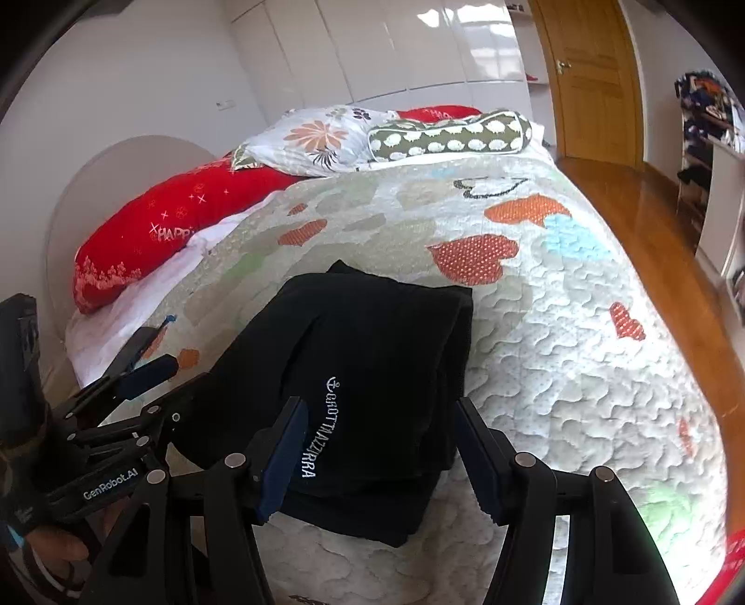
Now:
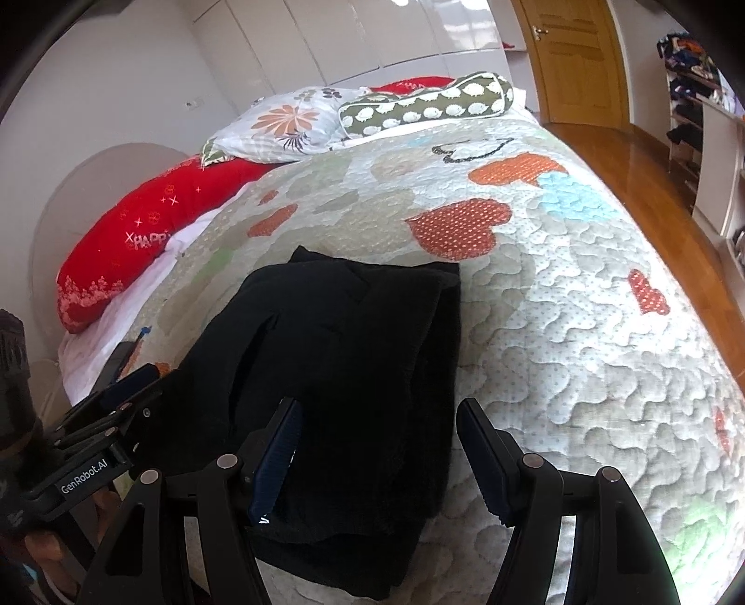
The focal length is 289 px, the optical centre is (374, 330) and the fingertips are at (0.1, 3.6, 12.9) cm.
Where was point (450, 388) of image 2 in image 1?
[461, 382]
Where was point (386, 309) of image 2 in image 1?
[419, 316]
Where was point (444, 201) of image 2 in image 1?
[462, 233]
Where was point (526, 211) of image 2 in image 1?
[531, 248]
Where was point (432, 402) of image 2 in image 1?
[448, 389]
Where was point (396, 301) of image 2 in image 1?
[426, 311]
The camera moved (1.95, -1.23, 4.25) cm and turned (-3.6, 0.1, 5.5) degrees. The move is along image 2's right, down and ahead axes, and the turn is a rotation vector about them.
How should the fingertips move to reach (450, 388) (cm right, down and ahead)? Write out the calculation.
Same point in image 1: (461, 382)
Lens distortion: small
Corrected for the turn = (461, 382) rotated by (3.6, -0.1, -5.5) degrees = (463, 355)
Disparity in y = 355 - 388 = -33 px
Pixels from centre = 355 - 330 = 25 px
Depth = (focal length * move down - pixels from centre * move ahead) / disparity = (289 * (-1.23) - 25 * 4.25) / (-33) = (-355.47 - 106.25) / (-33) = -461.72 / (-33) = 14.0 cm
Right of the camera = (x - centre x) * depth / focal length = (450 - 374) * 14.0 / 289 = 3.7 cm
Down from the camera = (y - centre y) * depth / focal length = (388 - 330) * 14.0 / 289 = 2.8 cm
From the fingertips = (right, down, depth) - fingertips = (3.7, 2.8, 14.0) - (0.1, 3.6, 12.9) = (3.6, -0.8, 1.1) cm
Between the fingers? maybe
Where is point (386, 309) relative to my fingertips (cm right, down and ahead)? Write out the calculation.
Same point in image 1: (419, 316)
Lens distortion: small
Corrected for the turn = (419, 316) rotated by (3.6, -0.1, -5.5) degrees = (416, 293)
Disparity in x = 416 - 386 = 30 px
Pixels from centre = 416 - 374 = 42 px
Depth = (focal length * move right - pixels from centre * move ahead) / disparity = (289 * 1.95 - 42 * 4.25) / 30 = (563.55 - 178.5) / 30 = 385.05 / 30 = 12.8 cm
Right of the camera = (x - centre x) * depth / focal length = (386 - 374) * 12.8 / 289 = 0.5 cm
Down from the camera = (y - centre y) * depth / focal length = (309 - 330) * 12.8 / 289 = -0.9 cm
From the fingertips = (right, down, depth) - fingertips = (0.5, -0.9, 12.8) - (0.1, 3.6, 12.9) = (0.4, -4.5, -0.1) cm
Between the fingers? no
